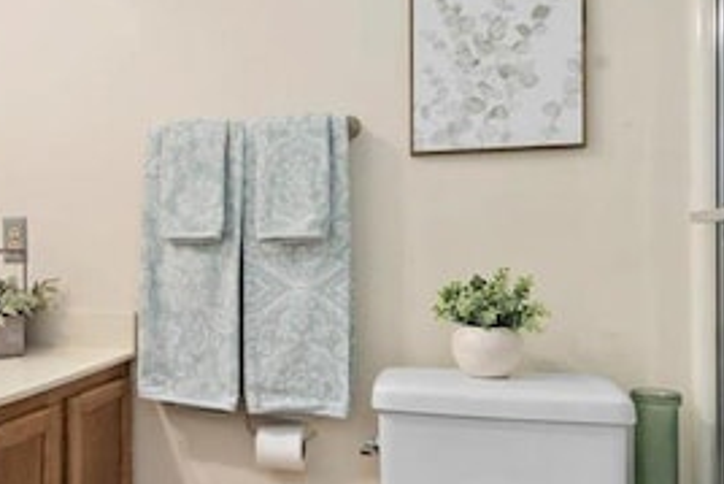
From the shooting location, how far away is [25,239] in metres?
1.79

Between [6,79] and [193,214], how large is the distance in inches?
29.2

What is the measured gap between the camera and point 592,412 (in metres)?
1.40

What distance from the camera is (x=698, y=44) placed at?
1659 mm

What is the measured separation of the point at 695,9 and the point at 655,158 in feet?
1.05

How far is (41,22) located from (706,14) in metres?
1.61

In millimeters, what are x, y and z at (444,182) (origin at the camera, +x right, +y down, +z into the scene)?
(169, -138, 1698)

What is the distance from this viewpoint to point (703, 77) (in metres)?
1.65

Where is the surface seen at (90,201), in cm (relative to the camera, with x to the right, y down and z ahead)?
(-75, -11, 178)

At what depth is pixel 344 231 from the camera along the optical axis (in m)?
1.63

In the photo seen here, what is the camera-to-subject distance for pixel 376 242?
1.71 meters

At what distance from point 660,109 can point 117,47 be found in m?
1.31

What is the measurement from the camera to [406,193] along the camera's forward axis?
1.70 m

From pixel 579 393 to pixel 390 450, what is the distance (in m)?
0.38

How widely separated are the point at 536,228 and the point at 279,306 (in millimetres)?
611

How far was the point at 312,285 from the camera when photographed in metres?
1.62

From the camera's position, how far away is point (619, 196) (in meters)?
1.68

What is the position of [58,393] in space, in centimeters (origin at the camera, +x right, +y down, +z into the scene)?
(-67, 33, 139)
